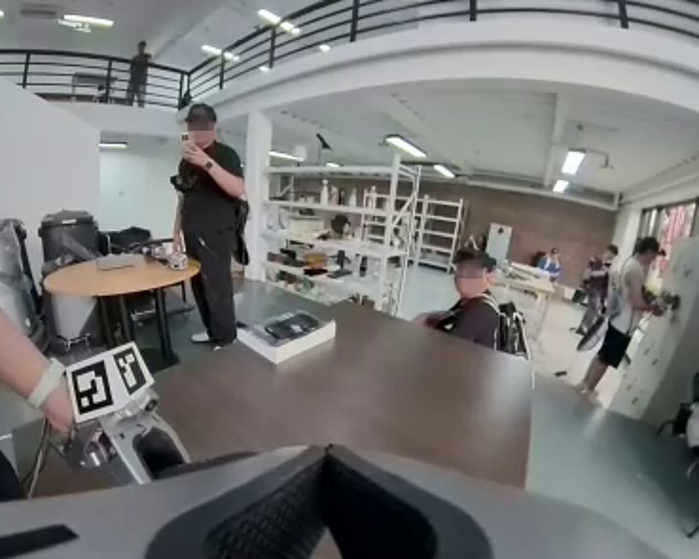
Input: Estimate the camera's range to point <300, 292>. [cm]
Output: 396.7 centimetres or so.
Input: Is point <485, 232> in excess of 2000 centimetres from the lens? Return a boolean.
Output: false
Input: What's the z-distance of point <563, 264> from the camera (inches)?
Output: 225.3 inches.
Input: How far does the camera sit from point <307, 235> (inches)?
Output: Estimated at 143.7 inches.
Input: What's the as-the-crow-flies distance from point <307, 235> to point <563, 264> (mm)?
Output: I get 5757 millimetres.
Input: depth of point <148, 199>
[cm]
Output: Roughly 494.5 centimetres.
